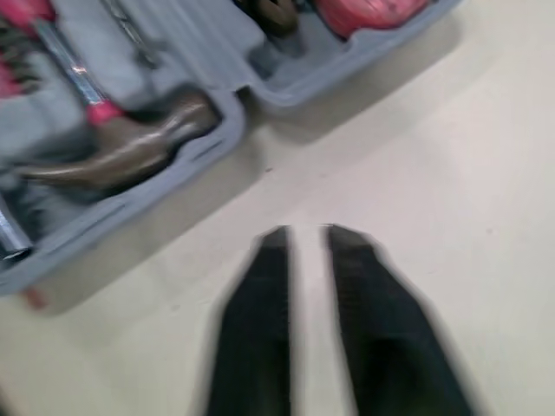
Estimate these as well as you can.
How far back from the lens is the spot at (x=105, y=241)?
Answer:
13.6 cm
How far back from the lens is the spot at (x=479, y=237)?
Answer:
15.4 cm
How far back from the lens is the spot at (x=461, y=129)?
Answer:
16.0 cm
How far back from the lens is the spot at (x=68, y=360)?
Answer:
13.1 cm
